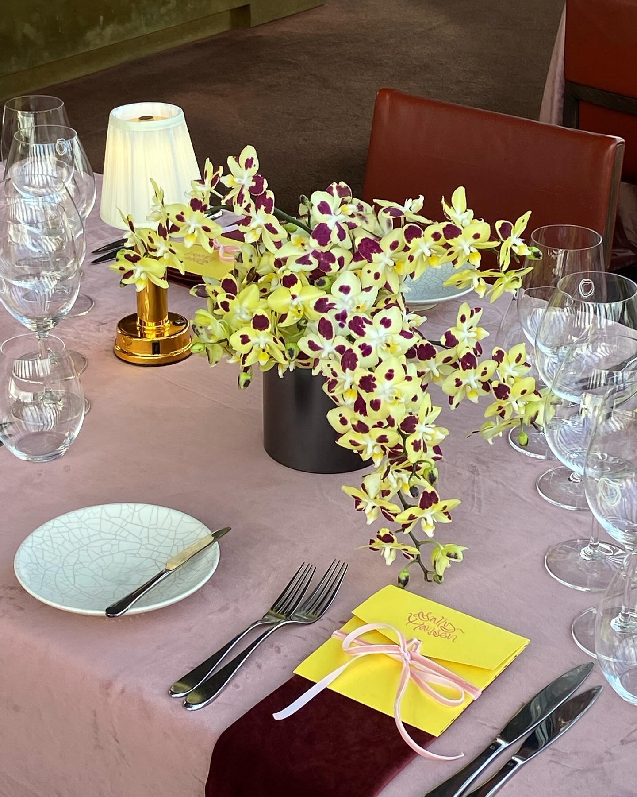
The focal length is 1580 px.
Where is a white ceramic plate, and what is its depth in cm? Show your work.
Pixel: (112, 558)
Opposite edges: (13, 566), (217, 548)
Apparent span = √((217 - 13)² + (566 - 548)²) = 205 px
Physical span ≈ 17.3 cm
Distance from the camera = focal length · physical span / apparent span = 1580 · 17.3 / 205 = 133.3 cm
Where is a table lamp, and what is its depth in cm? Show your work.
Pixel: (133, 193)
Opposite edges: (145, 102), (152, 362)
Apparent span = √((152 - 145)² + (362 - 102)²) = 260 px
Physical span ≈ 27.6 cm
Distance from the camera = focal length · physical span / apparent span = 1580 · 27.6 / 260 = 167.7 cm
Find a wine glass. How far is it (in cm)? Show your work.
Pixel: (53, 167)
Opposite edges: (37, 126), (93, 304)
Apparent span = √((93 - 37)² + (304 - 126)²) = 187 px
Physical span ≈ 22.3 cm
Distance from the camera = focal length · physical span / apparent span = 1580 · 22.3 / 187 = 188.4 cm
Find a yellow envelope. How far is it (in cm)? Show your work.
Pixel: (438, 645)
Opposite edges: (294, 670), (527, 643)
Apparent span = √((527 - 294)² + (670 - 643)²) = 235 px
Physical span ≈ 18.2 cm
Distance from the camera = focal length · physical span / apparent span = 1580 · 18.2 / 235 = 122.4 cm
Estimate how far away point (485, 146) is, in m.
2.098
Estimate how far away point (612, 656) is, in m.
1.129
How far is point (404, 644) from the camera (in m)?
1.214
